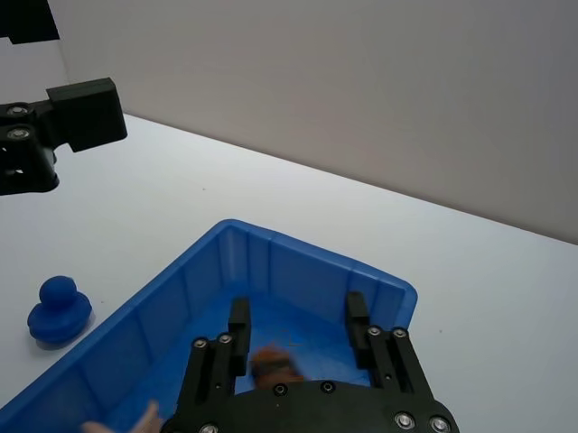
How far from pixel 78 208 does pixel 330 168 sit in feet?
1.156

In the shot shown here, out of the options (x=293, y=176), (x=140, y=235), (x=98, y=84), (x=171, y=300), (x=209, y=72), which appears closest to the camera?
(x=98, y=84)

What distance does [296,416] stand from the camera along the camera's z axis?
103 mm

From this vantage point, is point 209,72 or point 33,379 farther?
point 209,72

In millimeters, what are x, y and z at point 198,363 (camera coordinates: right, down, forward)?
(-35, 57, 138)

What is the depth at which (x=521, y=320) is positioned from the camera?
0.336m

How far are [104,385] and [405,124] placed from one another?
1.397 feet

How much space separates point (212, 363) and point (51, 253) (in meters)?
0.336

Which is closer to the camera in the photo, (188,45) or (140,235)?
(140,235)

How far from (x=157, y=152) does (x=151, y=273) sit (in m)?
0.268

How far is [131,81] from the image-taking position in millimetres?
655

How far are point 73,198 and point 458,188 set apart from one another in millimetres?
511

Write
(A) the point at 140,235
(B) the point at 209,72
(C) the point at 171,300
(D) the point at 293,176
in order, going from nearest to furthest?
(C) the point at 171,300 → (A) the point at 140,235 → (D) the point at 293,176 → (B) the point at 209,72

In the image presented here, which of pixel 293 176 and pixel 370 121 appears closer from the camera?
pixel 370 121

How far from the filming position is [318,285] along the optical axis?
1.002ft

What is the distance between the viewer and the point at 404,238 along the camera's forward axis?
427 millimetres

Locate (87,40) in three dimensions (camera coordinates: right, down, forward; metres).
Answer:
(-0.373, -0.330, 0.655)

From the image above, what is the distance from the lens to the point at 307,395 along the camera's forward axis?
11.1 centimetres

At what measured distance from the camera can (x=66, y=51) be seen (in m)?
0.698

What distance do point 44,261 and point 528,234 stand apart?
1.850 ft

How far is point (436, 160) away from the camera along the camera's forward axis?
0.465m

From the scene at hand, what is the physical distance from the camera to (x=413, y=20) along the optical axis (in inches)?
15.67

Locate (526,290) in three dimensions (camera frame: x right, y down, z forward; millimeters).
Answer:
(249, 77, 366)
